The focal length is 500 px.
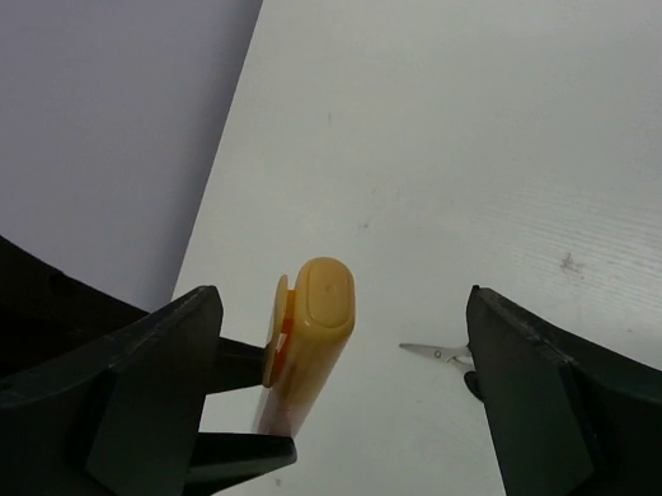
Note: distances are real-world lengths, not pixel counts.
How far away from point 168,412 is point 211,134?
63.2cm

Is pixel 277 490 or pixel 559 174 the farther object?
pixel 277 490

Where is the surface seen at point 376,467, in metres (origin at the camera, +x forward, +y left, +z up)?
(0.441, -0.040, -0.190)

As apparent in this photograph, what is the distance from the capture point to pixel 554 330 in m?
0.104

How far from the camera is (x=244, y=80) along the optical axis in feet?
2.148

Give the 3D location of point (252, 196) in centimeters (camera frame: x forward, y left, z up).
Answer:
(60.8, 9.5, 6.3)

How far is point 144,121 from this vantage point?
2.052 feet

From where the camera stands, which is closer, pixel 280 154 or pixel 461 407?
pixel 461 407

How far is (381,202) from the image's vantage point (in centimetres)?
47.6

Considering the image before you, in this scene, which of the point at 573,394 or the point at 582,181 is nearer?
the point at 573,394

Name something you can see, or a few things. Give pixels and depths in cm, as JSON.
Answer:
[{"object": "scissors", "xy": [441, 354], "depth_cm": 41.3}, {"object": "highlighter", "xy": [314, 332], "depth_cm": 11.7}]

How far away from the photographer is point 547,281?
0.364 metres

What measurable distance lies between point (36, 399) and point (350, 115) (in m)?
0.483

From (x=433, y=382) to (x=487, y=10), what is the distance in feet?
1.060

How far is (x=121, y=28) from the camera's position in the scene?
0.572 metres

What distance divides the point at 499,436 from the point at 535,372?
0.103 feet

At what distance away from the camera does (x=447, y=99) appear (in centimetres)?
44.2

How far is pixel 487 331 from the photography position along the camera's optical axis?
126 mm
